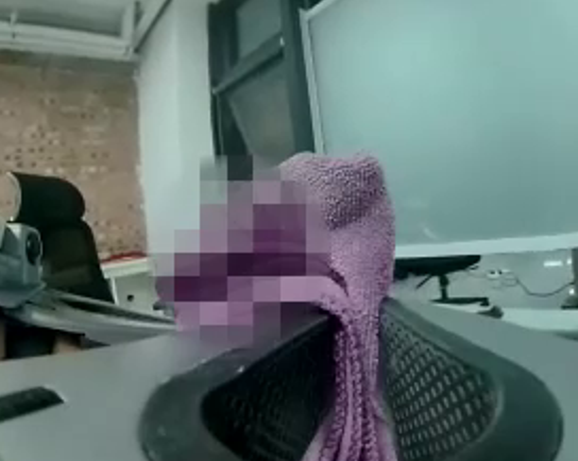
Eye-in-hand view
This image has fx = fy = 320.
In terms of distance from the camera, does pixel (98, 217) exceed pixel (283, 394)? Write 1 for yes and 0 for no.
1
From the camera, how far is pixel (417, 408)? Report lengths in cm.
That's 8.7 cm.
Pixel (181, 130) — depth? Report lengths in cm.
Maybe 210.0 cm.
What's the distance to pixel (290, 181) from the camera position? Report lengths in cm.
Close to 11.0 cm.
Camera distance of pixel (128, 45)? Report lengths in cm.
Pixel (128, 45) sits about 247.8 cm away.
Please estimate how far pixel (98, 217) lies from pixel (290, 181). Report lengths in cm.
roughly 320.0 cm
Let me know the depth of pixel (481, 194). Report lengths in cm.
Pixel (481, 194) sits about 97.0 cm away.
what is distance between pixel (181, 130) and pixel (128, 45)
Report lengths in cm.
Roughly 122.7 cm.
